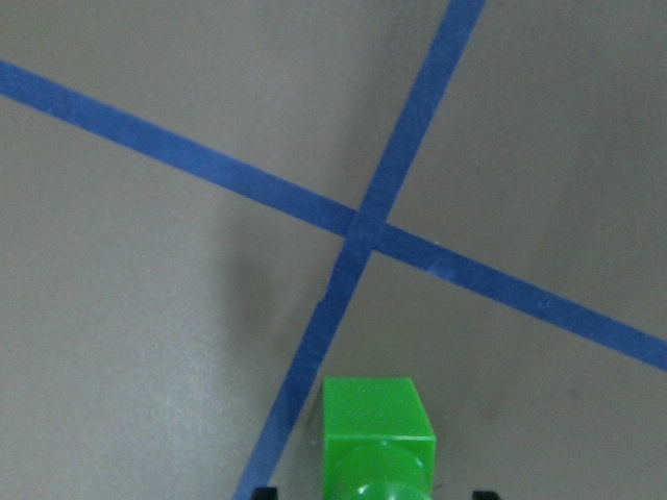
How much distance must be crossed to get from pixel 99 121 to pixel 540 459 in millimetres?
193

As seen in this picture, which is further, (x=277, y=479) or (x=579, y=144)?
(x=277, y=479)

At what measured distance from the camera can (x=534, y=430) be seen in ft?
0.575

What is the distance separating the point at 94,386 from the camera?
6.61 inches

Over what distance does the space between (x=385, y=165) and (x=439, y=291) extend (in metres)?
0.047

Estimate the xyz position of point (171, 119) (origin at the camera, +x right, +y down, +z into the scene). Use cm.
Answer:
(-5.1, -4.1, 15.1)

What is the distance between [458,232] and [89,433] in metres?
0.147

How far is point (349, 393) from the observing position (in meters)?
0.156

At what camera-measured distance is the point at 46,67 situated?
5.81 inches

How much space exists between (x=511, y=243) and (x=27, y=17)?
6.59 inches

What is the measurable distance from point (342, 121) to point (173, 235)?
66 millimetres

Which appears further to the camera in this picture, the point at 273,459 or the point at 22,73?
the point at 273,459

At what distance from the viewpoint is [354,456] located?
0.127 meters

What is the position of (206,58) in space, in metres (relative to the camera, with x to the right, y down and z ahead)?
(-0.039, -0.058, 0.148)

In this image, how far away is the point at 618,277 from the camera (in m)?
0.165

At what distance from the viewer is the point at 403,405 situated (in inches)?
5.84

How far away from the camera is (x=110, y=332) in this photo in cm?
16.4

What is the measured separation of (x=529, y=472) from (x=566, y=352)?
4.8cm

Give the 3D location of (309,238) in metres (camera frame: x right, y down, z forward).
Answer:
(-0.009, -0.003, 0.160)

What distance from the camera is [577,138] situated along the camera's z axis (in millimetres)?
156
